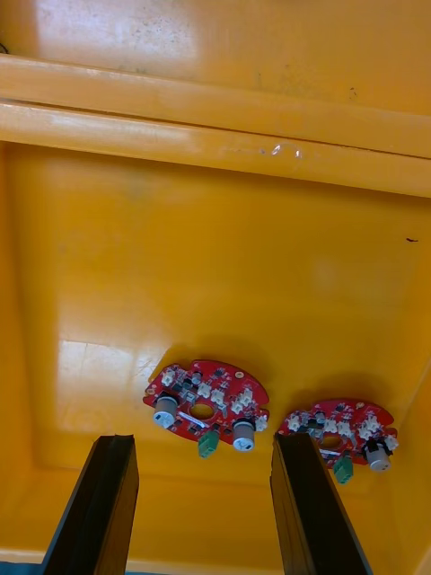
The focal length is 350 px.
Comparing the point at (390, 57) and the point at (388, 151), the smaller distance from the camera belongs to the point at (388, 151).
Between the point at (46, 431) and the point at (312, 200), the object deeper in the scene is the point at (46, 431).
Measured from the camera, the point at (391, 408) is 0.279 meters away.
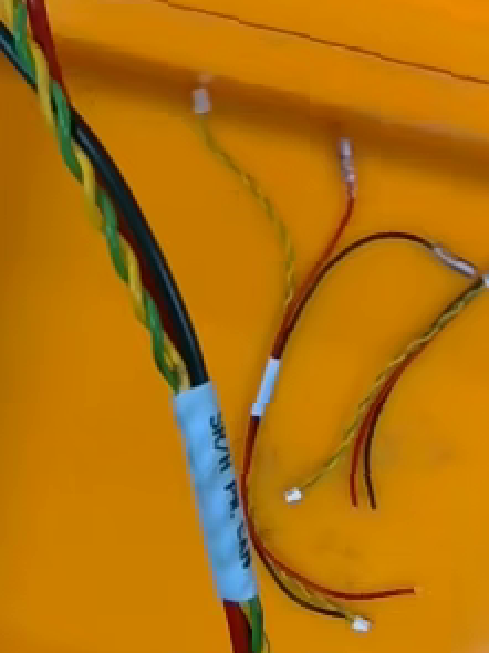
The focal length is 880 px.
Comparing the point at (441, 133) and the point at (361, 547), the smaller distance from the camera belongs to the point at (441, 133).
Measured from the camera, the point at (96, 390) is 0.330 meters away.
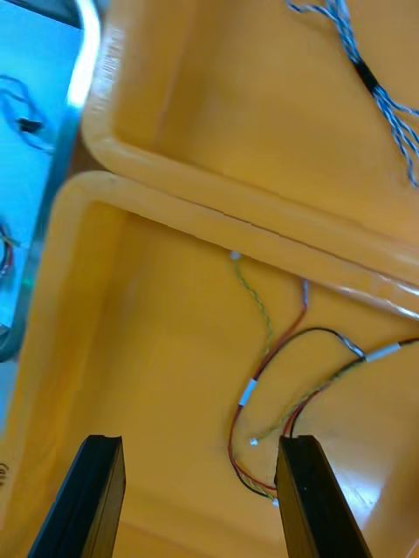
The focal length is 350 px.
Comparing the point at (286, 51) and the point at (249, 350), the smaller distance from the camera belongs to the point at (286, 51).
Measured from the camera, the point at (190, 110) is 0.219 meters away.
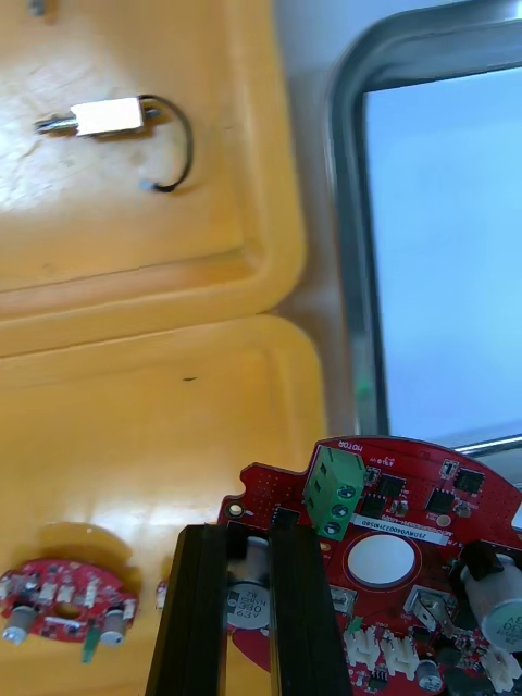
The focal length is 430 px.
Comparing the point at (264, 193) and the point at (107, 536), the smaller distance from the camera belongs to the point at (264, 193).
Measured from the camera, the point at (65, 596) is 0.276 meters away.
